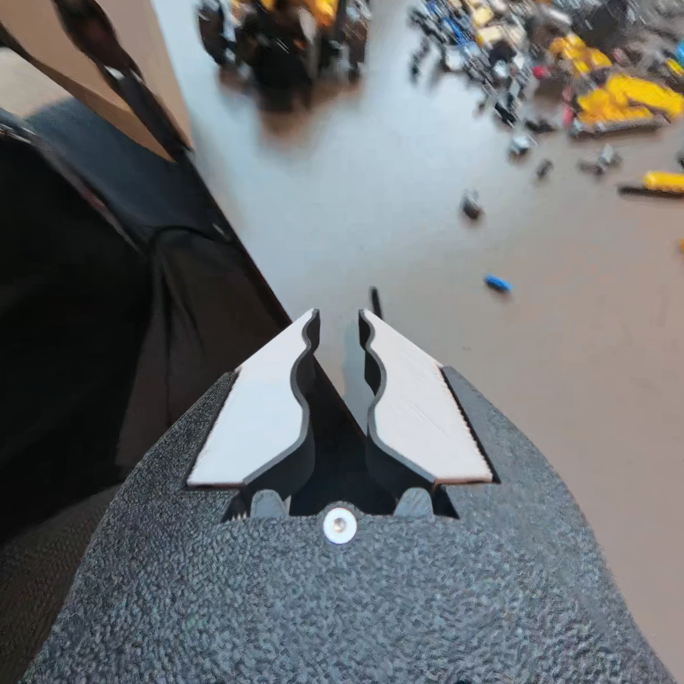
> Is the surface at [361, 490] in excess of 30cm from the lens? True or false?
False
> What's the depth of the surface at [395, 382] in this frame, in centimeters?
9.0cm
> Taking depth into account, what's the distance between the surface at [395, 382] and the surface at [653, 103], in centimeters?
32.6cm
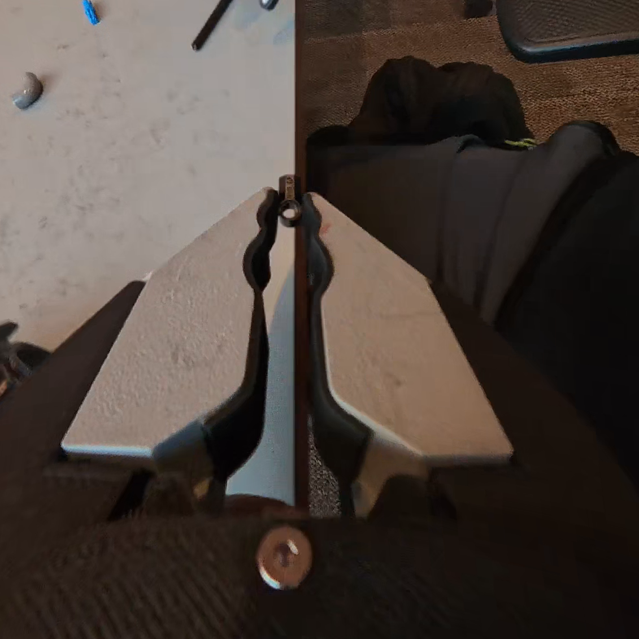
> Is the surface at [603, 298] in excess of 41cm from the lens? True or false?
False
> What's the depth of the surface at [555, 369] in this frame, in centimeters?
20.0cm
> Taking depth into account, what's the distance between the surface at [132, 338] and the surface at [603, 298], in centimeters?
17.8cm
